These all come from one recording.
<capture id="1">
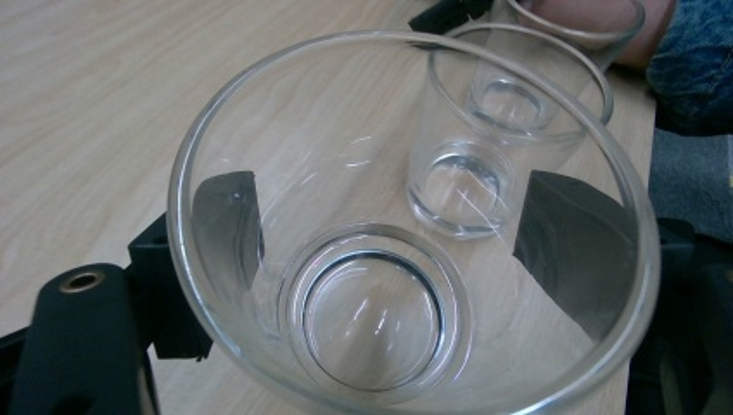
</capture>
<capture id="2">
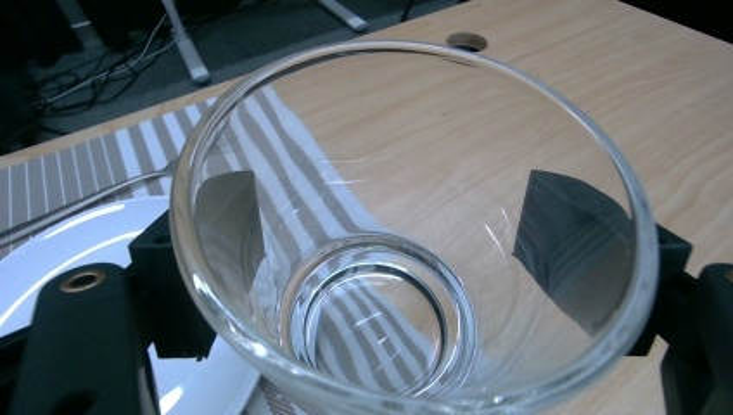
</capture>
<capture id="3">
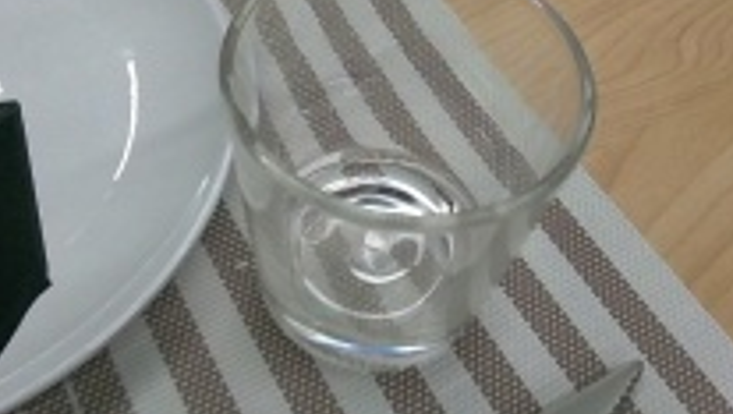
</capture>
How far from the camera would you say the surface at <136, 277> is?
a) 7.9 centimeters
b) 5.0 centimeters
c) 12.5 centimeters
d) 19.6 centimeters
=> d
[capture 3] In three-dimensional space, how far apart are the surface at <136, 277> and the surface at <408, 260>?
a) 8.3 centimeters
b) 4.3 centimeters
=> a
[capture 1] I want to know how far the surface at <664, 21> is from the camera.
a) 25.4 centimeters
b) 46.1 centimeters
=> a
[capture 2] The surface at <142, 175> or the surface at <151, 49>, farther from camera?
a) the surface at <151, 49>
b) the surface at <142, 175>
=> a
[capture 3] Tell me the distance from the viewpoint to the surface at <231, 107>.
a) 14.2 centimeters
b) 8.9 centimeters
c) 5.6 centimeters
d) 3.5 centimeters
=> a
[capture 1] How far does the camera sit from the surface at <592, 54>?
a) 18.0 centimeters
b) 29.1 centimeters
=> a
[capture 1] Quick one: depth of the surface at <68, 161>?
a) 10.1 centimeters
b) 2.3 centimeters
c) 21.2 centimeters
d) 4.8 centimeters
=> c
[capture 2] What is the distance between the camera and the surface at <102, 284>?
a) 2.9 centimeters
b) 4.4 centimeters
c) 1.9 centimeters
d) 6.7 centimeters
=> d
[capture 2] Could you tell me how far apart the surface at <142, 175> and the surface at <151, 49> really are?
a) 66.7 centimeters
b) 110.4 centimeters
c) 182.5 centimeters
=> c
